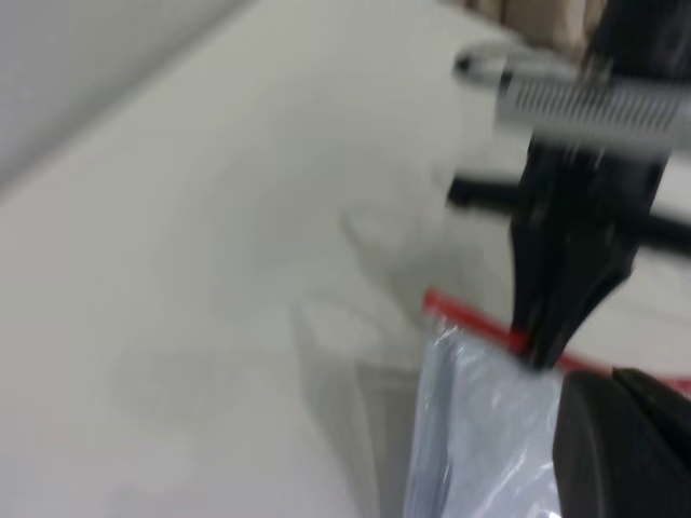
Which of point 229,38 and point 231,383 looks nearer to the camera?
point 231,383

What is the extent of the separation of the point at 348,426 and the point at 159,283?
0.138 metres

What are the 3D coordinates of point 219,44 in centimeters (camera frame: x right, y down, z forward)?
(-10.7, -18.0, 53.7)

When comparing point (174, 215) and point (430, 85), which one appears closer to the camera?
point (174, 215)

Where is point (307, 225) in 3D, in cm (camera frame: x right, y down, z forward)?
(-3.1, -2.8, 44.3)

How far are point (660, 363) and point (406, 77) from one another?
1.033ft

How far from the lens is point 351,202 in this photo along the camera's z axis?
469 mm

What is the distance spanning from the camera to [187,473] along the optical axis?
1.072ft

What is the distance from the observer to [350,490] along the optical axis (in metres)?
0.338

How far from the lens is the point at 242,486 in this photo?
0.328m

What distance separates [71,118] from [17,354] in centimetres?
18.9

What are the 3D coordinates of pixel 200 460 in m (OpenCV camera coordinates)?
(-0.076, 0.097, 0.332)

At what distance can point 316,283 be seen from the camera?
0.415 meters

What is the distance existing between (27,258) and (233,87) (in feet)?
0.681

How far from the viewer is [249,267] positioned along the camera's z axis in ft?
1.343

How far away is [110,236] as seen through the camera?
0.400 meters

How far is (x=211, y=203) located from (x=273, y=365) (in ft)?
0.408

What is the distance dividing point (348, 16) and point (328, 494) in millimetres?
457

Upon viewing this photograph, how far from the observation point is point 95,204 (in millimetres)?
411

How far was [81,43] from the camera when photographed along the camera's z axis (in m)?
0.456
